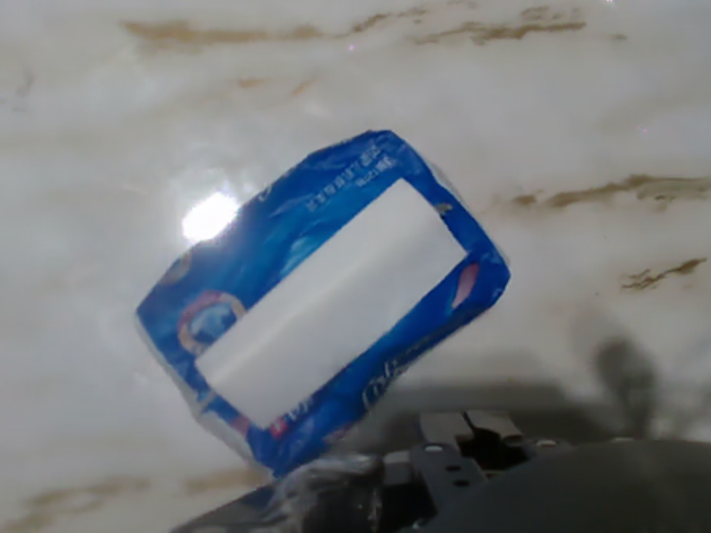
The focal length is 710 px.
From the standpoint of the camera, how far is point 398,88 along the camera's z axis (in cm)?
35.6

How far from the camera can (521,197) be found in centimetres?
35.9

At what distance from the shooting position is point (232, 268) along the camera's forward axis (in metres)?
0.309

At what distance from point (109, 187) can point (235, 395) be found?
0.410 ft

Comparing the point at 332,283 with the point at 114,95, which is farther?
the point at 114,95

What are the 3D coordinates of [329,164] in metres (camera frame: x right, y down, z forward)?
(-0.012, -0.045, 0.316)

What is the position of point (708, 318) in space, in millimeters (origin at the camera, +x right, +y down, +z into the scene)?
(178, 26, 364)

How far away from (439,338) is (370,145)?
93 mm

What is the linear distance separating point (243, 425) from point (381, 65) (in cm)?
18.7

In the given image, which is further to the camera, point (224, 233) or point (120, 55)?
point (120, 55)

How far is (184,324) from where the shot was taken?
0.994 ft

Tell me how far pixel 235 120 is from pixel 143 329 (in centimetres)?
11.3

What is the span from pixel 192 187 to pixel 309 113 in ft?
0.222

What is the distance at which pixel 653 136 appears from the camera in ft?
1.203

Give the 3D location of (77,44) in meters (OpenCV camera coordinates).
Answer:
(-0.134, -0.107, 0.344)

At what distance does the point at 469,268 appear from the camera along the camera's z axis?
30.8 centimetres

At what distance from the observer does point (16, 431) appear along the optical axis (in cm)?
32.7

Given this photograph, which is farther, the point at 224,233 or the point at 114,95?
the point at 114,95

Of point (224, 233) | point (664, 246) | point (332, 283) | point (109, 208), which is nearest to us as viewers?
point (332, 283)

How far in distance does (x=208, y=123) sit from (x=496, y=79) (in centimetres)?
14.5

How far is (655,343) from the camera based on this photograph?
1.183ft

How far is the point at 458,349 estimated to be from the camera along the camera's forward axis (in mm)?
351

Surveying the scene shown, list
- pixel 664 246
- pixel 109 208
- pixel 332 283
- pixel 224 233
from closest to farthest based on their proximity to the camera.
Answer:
pixel 332 283
pixel 224 233
pixel 109 208
pixel 664 246
